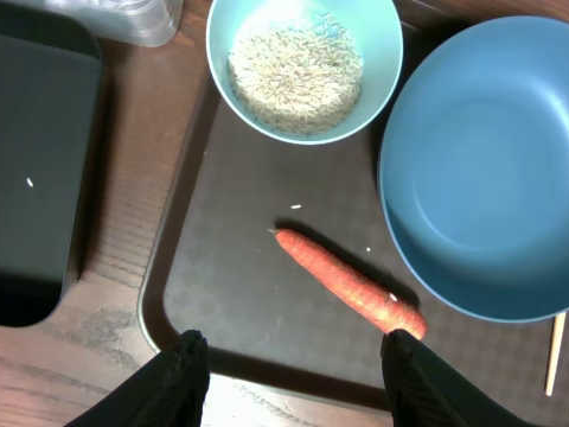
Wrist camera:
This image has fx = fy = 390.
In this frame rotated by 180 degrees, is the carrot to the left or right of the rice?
Left.
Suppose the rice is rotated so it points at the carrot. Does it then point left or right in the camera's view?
Right.
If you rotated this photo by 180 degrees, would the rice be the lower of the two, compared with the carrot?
Yes.
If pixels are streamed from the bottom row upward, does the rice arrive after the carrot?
Yes.
